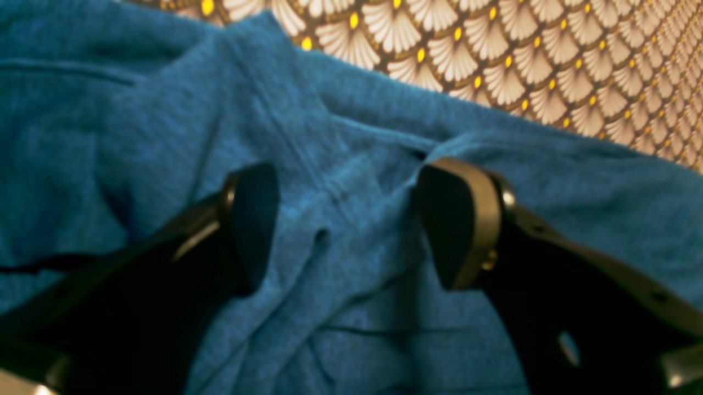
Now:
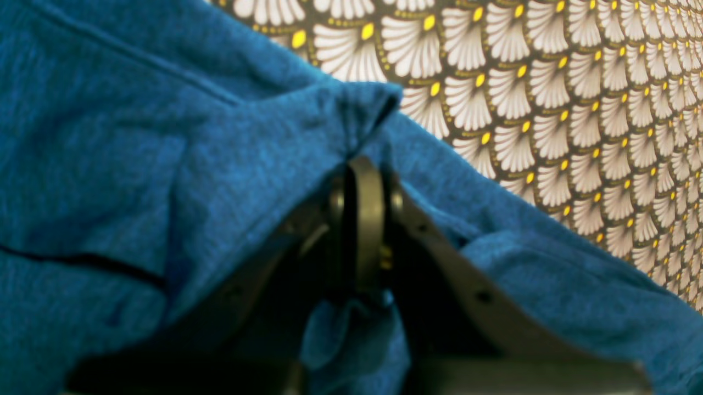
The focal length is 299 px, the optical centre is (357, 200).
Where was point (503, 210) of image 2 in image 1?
[459, 116]
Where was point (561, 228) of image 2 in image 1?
[524, 121]
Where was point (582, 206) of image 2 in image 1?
[539, 96]
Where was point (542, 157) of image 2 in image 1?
[481, 59]
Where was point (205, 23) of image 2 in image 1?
[105, 17]
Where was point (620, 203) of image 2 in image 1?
[577, 83]
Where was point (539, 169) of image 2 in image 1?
[482, 71]
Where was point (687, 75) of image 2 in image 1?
out of view
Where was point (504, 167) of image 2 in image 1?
[445, 78]
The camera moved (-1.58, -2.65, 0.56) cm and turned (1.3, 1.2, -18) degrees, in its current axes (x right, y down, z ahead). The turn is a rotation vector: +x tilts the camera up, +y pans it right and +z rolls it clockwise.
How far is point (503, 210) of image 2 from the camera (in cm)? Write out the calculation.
Same point in image 1: (459, 116)
Lens distortion: small
With the camera's turn undone = (459, 116) rotated by (-1.3, -1.2, 18) degrees = (471, 158)
Shift in y = 158 - 210 = -52 px
Pixels from centre = 158 - 200 = -42 px
Depth = (focal length × move down - pixels from centre × move ahead) / shift = (299 × (-2.65) - (-42) × 0.56) / (-52) = (-792.35 - (-23.52)) / (-52) = -768.83 / (-52) = 14.8 cm
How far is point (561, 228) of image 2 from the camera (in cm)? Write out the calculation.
Same point in image 1: (524, 121)
Lens distortion: small
With the camera's turn undone = (524, 121) rotated by (-1.3, -1.2, 18) degrees = (530, 182)
Shift in y = 182 - 228 = -46 px
Pixels from centre = 182 - 200 = -18 px
Depth = (focal length × move down - pixels from centre × move ahead) / shift = (299 × (-2.65) - (-18) × 0.56) / (-46) = (-792.35 - (-10.08)) / (-46) = -782.27 / (-46) = 17.0 cm
